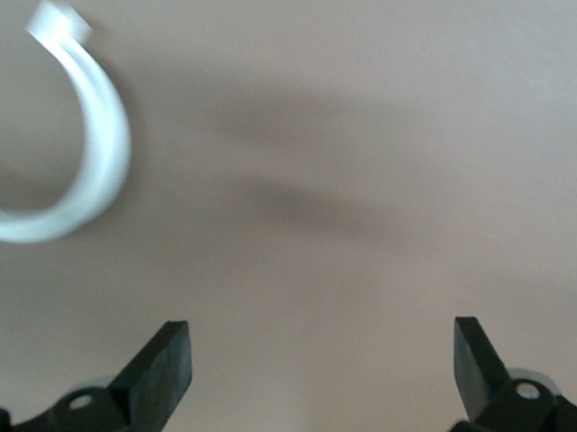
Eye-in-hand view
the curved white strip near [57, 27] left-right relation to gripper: Left
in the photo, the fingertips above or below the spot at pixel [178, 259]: Below
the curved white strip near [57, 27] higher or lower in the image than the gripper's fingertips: Higher
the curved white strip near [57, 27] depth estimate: 301 millimetres
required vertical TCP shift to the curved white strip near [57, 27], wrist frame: Up by 140 millimetres
